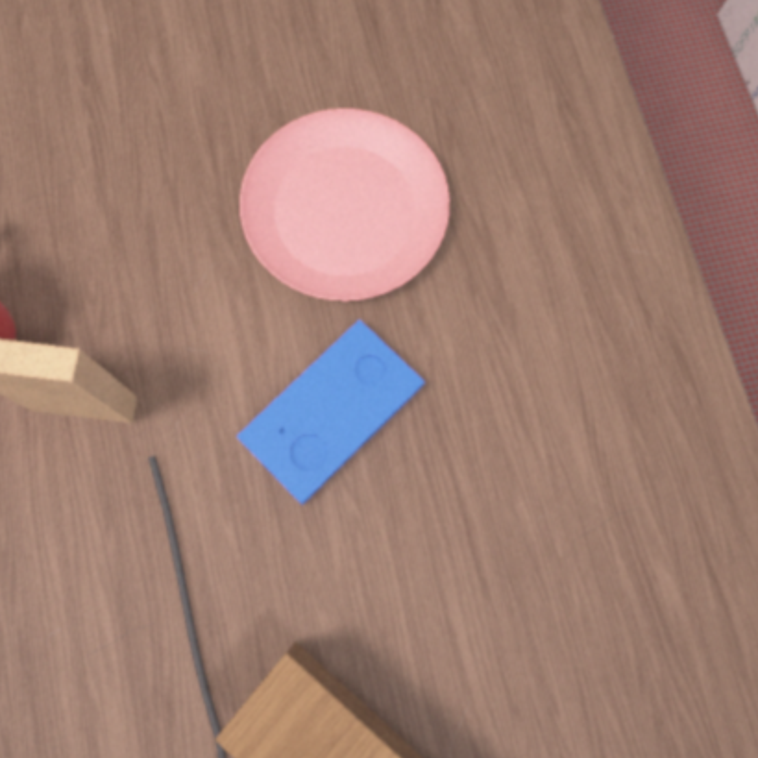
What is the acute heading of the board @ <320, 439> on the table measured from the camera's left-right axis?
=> 45 degrees
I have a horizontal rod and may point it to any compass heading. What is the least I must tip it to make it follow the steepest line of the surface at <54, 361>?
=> 0 degrees
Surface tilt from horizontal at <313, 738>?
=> 0 degrees
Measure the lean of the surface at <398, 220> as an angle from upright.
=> 90 degrees
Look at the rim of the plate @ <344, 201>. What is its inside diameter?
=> 16 cm
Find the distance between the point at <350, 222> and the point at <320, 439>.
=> 17 cm
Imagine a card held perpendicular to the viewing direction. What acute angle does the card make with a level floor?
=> 14 degrees
